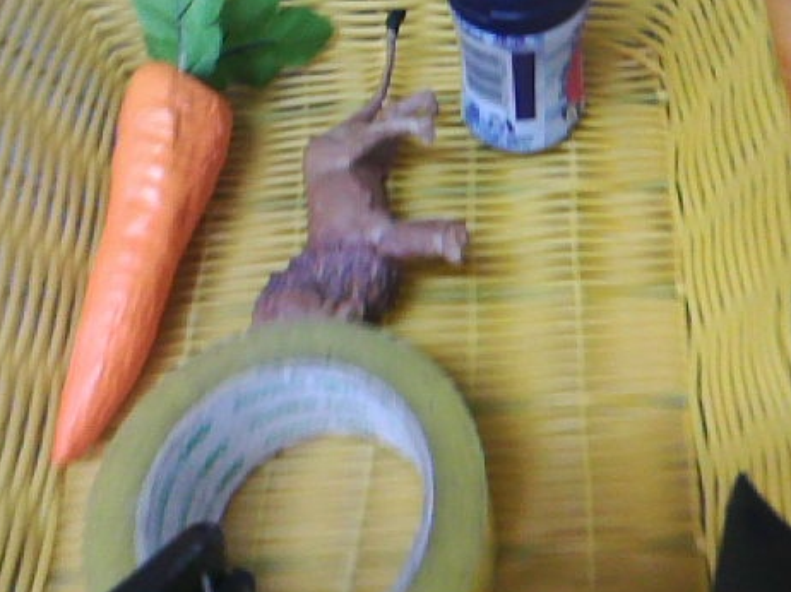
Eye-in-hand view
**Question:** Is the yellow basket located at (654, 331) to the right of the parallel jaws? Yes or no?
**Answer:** Yes.

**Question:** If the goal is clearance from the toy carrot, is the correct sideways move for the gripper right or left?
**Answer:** Right.

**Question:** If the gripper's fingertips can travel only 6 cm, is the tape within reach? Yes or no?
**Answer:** No.

